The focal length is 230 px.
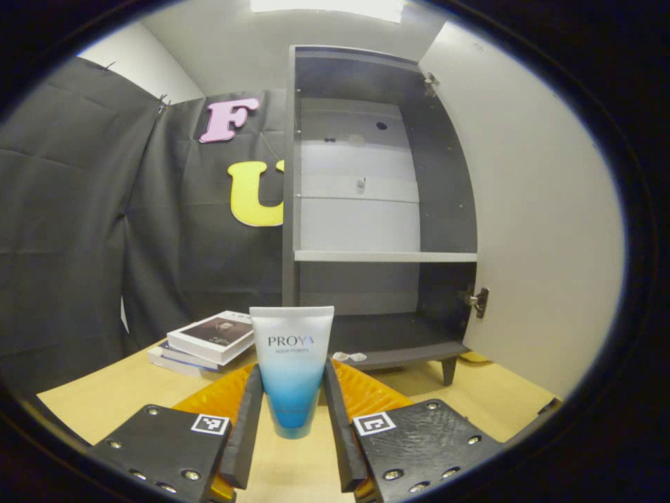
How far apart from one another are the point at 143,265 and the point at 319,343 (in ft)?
3.382

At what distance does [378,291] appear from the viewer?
66.0cm

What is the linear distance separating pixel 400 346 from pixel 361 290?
0.844ft

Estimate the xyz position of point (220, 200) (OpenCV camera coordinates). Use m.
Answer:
(-0.473, -0.252, 0.829)

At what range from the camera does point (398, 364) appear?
13.92 inches

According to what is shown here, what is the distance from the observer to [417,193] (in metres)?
0.694

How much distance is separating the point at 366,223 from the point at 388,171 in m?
0.224

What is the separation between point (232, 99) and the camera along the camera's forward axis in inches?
34.83

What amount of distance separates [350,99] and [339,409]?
3.190ft

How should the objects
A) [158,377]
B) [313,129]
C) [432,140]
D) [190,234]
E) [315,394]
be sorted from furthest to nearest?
1. [190,234]
2. [313,129]
3. [432,140]
4. [158,377]
5. [315,394]

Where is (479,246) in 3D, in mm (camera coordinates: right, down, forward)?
(293, -12, 378)

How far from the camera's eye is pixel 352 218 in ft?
2.218

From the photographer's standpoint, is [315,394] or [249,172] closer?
[315,394]

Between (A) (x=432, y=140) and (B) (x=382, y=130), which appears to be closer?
(A) (x=432, y=140)

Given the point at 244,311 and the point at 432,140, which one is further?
the point at 244,311

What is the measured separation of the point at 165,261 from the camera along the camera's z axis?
762mm

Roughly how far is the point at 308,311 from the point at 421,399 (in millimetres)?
460

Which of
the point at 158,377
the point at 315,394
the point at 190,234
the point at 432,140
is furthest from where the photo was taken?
the point at 190,234

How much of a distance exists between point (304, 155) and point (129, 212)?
2.838ft

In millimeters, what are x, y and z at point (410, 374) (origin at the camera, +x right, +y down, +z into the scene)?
(218, 358, 484)

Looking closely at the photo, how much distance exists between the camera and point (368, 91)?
24.34 inches

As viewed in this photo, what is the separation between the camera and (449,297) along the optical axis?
498 mm

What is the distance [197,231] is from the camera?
803 mm
